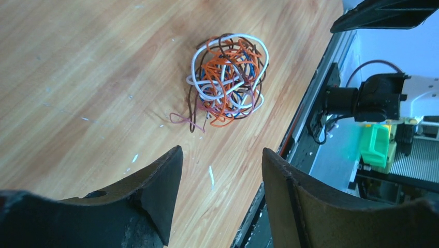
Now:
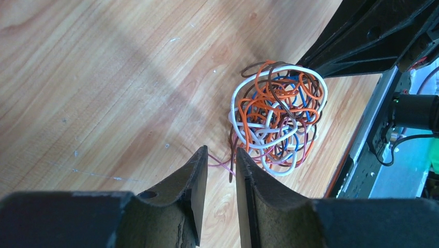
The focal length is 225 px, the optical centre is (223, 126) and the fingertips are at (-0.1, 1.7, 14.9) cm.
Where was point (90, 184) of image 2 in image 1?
[60, 120]
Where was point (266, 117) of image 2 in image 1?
[220, 71]
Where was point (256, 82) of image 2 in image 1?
[209, 48]
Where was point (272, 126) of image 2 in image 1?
[226, 77]
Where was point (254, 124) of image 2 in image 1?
[211, 80]
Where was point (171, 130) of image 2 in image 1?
[134, 84]
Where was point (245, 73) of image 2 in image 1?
[198, 47]
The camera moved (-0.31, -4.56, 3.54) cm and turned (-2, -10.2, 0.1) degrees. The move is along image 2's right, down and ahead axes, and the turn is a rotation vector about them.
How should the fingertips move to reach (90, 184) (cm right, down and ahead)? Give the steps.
In image 1: (60, 120)
Lens distortion: small
Without the rotation = (60, 120) rotated by (2, 10.2, -0.1) degrees = (114, 113)
Parallax in y = 113 - 184 = -71 px
Pixels from centre = 113 - 126 = -13 px
Depth = (focal length * move down - pixels from centre * move ahead) / parallax = (225 * (-4.56) - (-13) * 3.54) / (-71) = (-1026 - (-46.02)) / (-71) = -979.98 / (-71) = 13.8 cm
Right of the camera = (x - centre x) * depth / focal length = (90 - 223) * 13.8 / 225 = -8.2 cm
Down from the camera = (y - centre y) * depth / focal length = (184 - 126) * 13.8 / 225 = 3.6 cm
Offset = (right, down, depth) - fingertips = (-8.2, 3.6, 13.8) - (-0.1, 1.7, 14.9) = (-8.1, 1.9, -1.1) cm
Between the fingers? no
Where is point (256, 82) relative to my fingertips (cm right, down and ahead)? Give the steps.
In image 1: (209, 48)
Lens distortion: small
Without the rotation = (209, 48) rotated by (2, 10.2, -0.1) degrees = (249, 39)
Parallax in y = 39 - 82 = -43 px
Pixels from centre = 39 - 126 = -87 px
Depth = (focal length * move down - pixels from centre * move ahead) / parallax = (225 * (-4.56) - (-87) * 3.54) / (-43) = (-1026 - (-307.98)) / (-43) = -718.02 / (-43) = 16.7 cm
Right of the camera = (x - centre x) * depth / focal length = (256 - 223) * 16.7 / 225 = 2.4 cm
Down from the camera = (y - centre y) * depth / focal length = (82 - 126) * 16.7 / 225 = -3.3 cm
Offset = (right, down, depth) - fingertips = (2.4, -3.3, 16.7) - (-0.1, 1.7, 14.9) = (2.5, -5.0, 1.8) cm
Between the fingers? no
